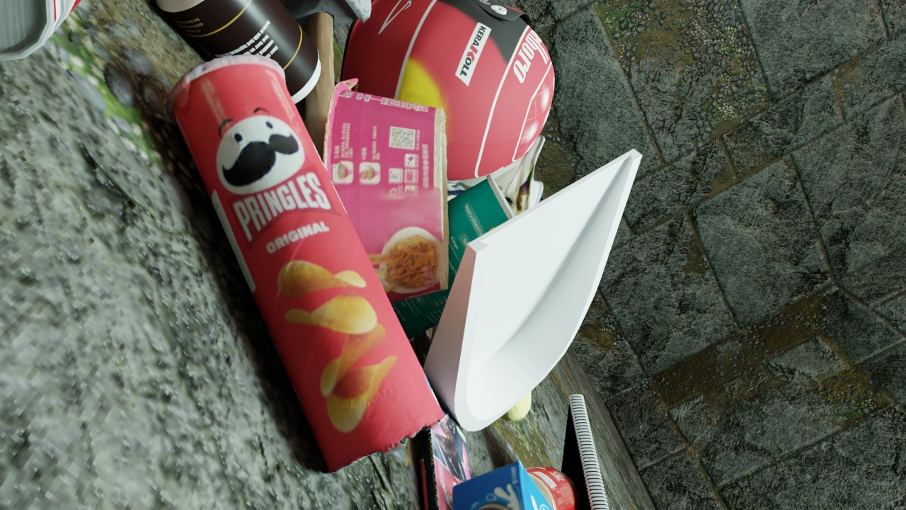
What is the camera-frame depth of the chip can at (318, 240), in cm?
36.8
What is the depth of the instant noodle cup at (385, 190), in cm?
49.5
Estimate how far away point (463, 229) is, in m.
0.56
